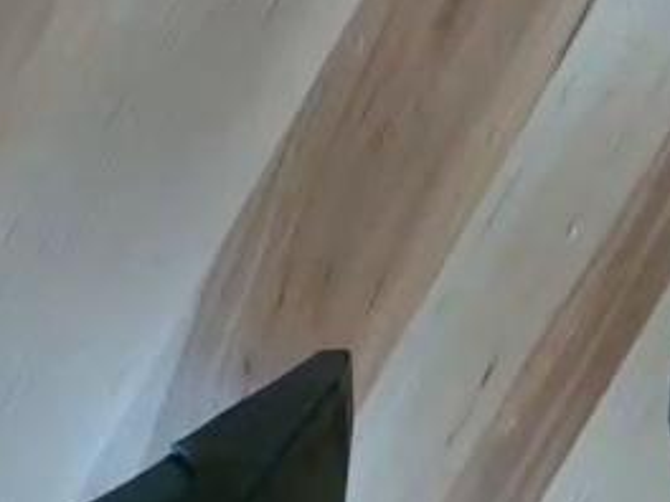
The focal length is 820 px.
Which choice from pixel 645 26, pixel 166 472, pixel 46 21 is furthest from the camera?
pixel 46 21

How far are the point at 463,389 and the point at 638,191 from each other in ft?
0.19

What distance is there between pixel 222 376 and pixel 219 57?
0.07 meters

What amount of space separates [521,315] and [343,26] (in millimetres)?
73

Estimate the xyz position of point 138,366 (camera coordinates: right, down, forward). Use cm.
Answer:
(-4.2, 2.5, 18.9)

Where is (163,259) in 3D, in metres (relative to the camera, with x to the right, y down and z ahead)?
(-0.037, 0.002, 0.187)

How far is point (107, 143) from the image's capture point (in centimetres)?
18.9

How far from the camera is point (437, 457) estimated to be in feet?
0.59

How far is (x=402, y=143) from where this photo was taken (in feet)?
0.58

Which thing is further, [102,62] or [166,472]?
[102,62]

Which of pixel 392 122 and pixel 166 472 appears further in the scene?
pixel 392 122

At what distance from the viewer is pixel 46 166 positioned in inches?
7.52

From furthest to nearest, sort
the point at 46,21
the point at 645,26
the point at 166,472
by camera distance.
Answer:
the point at 46,21
the point at 645,26
the point at 166,472

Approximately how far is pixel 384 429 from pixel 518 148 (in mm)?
68

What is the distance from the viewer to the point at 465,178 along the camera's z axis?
6.92 inches

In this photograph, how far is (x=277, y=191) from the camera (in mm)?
183

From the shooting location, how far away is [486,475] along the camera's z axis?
0.18 metres

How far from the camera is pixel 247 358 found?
7.28 inches

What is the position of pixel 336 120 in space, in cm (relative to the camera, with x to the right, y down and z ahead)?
(0.1, -2.8, 18.0)

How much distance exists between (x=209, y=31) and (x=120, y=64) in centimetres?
2.1

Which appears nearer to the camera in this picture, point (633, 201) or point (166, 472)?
point (166, 472)

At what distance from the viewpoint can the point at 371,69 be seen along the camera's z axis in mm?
179
